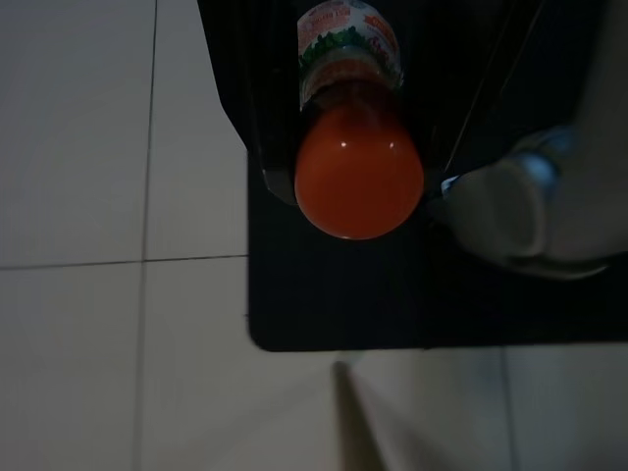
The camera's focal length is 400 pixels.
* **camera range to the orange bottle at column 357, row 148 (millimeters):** 71
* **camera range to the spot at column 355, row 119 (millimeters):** 73
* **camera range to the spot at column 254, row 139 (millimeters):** 73
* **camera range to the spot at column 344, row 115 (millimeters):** 74
